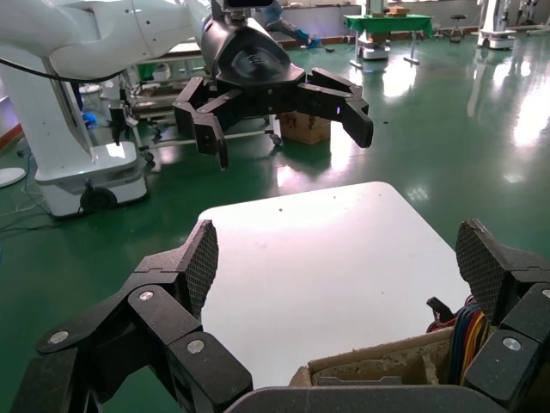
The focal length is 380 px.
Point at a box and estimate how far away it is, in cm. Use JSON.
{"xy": [304, 128], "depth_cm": 292.2}
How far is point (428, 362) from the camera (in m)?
0.332
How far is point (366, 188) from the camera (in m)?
1.123
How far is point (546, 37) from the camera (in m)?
6.921
